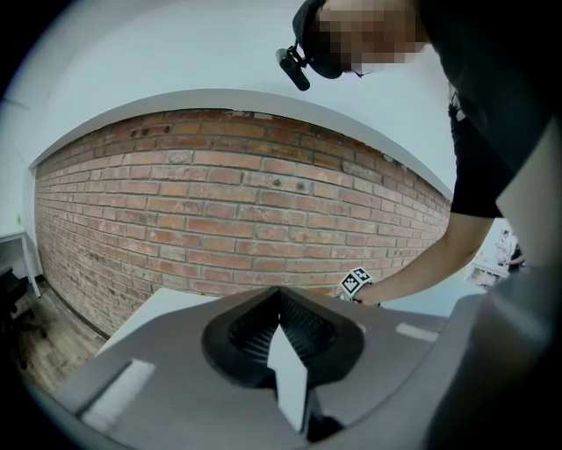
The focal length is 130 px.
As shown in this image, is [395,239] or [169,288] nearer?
[169,288]

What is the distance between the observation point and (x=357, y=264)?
531 mm

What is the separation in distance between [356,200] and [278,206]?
323 mm

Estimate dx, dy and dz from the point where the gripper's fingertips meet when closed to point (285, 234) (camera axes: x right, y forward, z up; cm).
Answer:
(1.0, 34.7, 1.9)

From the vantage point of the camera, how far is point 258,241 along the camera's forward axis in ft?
1.462

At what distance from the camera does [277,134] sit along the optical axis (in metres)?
0.411

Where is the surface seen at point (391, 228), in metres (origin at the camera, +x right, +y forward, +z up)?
(0.551, 0.550, -0.023)

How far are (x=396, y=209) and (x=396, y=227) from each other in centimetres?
9.1

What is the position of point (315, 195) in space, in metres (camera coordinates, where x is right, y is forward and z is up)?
(0.125, 0.460, 0.103)

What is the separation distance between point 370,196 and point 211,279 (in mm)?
720

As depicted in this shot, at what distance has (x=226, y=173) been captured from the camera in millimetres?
399

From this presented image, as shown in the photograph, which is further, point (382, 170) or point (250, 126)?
point (382, 170)

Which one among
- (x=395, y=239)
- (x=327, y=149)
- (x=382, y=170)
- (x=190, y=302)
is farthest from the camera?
(x=395, y=239)

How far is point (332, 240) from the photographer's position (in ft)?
1.615

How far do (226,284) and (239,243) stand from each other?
0.165 m

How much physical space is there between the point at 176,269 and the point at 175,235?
128 millimetres

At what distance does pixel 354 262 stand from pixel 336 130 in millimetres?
531

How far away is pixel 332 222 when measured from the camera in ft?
1.587

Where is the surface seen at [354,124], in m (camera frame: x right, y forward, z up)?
(0.236, 0.334, 0.322)

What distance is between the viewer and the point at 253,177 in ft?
1.372

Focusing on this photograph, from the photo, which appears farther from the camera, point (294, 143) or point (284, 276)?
point (284, 276)

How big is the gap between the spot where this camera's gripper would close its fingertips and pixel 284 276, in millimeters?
393

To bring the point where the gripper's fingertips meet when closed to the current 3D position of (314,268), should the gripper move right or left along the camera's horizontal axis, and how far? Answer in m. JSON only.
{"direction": "right", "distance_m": 0.125}

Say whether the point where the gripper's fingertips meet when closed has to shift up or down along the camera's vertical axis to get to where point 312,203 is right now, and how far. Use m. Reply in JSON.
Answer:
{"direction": "up", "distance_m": 0.128}

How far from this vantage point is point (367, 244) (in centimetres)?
52.9

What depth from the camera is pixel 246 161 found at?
40.6 cm

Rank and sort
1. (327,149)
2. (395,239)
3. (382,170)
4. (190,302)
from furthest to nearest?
(395,239)
(382,170)
(327,149)
(190,302)
